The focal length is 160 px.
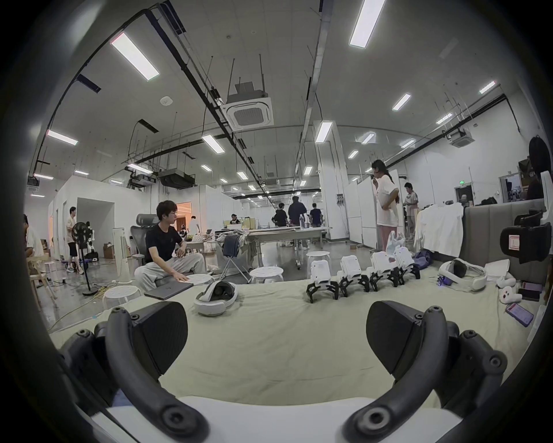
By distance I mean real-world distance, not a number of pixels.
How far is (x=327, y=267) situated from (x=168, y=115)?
266.06 inches

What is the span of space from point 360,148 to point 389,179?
21.138ft

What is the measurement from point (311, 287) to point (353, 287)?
9.51 inches

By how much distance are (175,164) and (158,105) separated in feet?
10.936

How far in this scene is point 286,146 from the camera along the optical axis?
23.969 ft

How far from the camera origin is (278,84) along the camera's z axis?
153.50 inches

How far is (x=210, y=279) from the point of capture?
125.0 cm

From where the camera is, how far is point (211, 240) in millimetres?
2488

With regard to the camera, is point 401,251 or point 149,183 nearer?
point 401,251

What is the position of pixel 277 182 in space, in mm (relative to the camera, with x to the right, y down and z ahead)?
(10, -2035, 8417)

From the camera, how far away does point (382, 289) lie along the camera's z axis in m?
0.667

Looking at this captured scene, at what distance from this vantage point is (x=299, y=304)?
0.684 metres

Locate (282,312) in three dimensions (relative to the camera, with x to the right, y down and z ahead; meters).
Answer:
(0.022, 0.386, 0.625)

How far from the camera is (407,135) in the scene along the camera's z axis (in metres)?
5.961

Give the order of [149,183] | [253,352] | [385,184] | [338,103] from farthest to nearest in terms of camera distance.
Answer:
[149,183], [338,103], [385,184], [253,352]

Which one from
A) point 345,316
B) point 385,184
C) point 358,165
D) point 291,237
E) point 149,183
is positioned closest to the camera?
point 345,316

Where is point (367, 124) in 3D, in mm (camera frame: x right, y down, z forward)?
(4131, -4460, 5880)

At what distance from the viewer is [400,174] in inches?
270.78

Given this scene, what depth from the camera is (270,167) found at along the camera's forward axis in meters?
8.402

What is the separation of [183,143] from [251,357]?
7.796 metres

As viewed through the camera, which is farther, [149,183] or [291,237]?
[149,183]

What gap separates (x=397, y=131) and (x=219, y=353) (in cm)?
971.4

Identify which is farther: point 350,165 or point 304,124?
point 350,165
